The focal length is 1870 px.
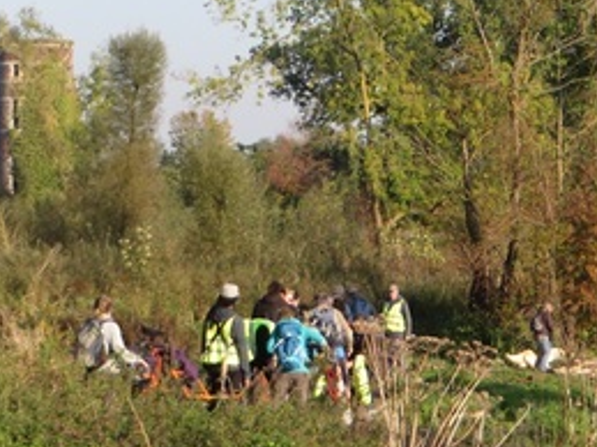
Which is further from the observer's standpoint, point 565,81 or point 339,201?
point 339,201

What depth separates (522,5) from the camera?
1277 inches

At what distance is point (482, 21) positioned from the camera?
114 ft

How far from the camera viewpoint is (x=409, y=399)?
11775 mm

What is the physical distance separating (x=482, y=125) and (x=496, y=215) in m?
2.09

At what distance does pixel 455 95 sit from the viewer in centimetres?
3358

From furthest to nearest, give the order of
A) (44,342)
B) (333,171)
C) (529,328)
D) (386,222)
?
(333,171) → (386,222) → (529,328) → (44,342)

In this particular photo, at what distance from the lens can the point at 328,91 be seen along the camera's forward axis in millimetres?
36487

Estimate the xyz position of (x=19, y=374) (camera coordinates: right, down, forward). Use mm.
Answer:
(-2304, 1244, 15725)

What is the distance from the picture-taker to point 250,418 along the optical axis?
12373mm

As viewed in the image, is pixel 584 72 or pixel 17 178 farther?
pixel 17 178

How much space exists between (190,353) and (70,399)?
1193 cm

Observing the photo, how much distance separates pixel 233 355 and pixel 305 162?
154 ft

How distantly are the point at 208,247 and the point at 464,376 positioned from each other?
39.0ft

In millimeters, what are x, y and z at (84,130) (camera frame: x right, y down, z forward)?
(-7886, -3446, 69305)

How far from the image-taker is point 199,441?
39.8 ft

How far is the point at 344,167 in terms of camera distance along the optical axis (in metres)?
60.2

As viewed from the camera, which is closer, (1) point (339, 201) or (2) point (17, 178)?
(1) point (339, 201)

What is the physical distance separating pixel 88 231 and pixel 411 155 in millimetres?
9065

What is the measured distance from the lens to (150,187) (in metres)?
40.0

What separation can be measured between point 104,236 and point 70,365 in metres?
23.0

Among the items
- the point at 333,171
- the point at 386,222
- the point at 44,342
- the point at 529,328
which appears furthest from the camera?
the point at 333,171

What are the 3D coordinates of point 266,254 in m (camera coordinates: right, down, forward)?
(-0.57, 0.55, 33.68)
